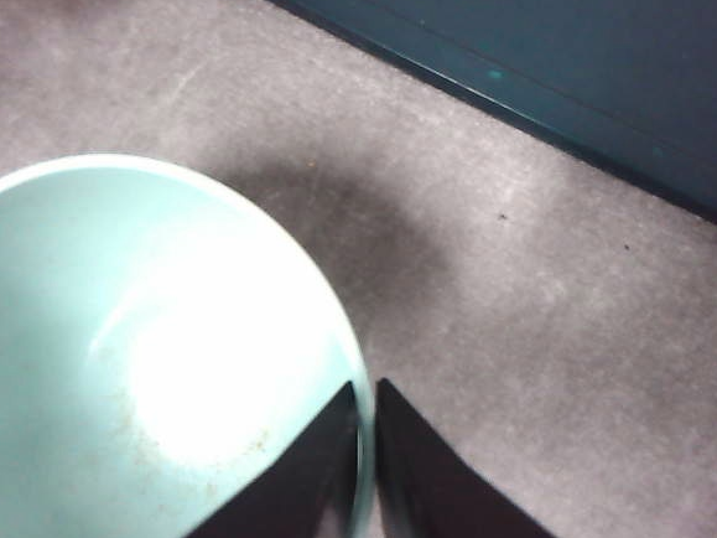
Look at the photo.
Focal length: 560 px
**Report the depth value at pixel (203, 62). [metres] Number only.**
0.180

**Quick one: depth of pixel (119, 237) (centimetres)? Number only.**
14.7

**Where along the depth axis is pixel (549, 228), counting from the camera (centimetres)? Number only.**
15.8

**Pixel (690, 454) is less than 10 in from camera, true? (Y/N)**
Y

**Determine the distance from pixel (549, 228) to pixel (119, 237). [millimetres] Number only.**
117

